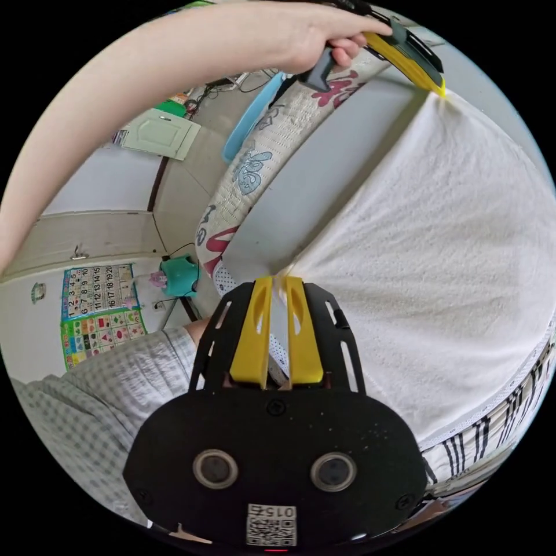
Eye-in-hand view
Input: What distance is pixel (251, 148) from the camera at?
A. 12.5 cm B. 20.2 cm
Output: B.
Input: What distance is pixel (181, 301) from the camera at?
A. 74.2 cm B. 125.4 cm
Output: B.
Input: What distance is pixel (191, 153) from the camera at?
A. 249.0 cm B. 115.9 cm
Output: B.
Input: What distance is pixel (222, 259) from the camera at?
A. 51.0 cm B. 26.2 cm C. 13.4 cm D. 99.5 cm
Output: B.
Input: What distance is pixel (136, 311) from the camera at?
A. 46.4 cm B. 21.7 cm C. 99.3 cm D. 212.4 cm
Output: C.
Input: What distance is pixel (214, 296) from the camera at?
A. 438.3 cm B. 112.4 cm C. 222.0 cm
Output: B.
